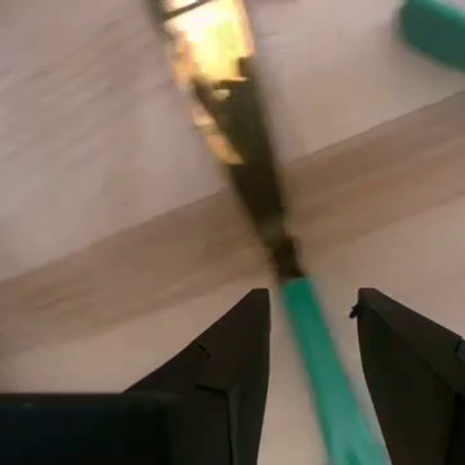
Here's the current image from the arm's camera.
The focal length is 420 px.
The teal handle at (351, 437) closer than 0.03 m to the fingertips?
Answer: no
